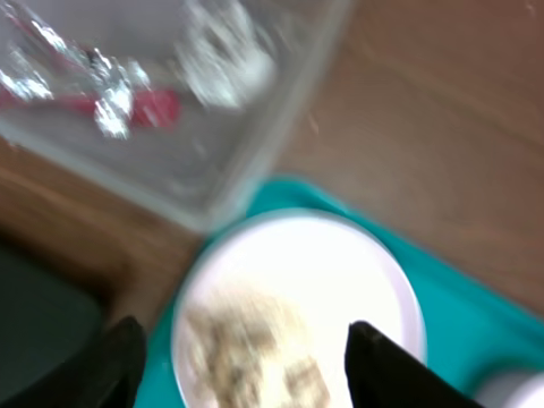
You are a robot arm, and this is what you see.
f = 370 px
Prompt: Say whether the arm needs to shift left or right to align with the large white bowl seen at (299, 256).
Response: Right

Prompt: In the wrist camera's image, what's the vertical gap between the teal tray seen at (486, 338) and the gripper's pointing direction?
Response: 16.3 centimeters down

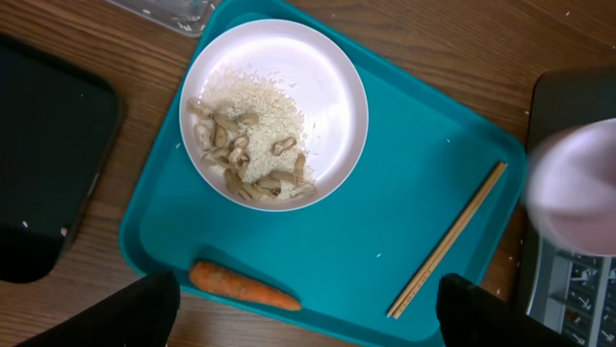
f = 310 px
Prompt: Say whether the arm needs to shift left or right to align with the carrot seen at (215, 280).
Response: Left

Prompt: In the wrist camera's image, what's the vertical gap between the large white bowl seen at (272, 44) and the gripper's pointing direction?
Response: 5.1 centimeters up

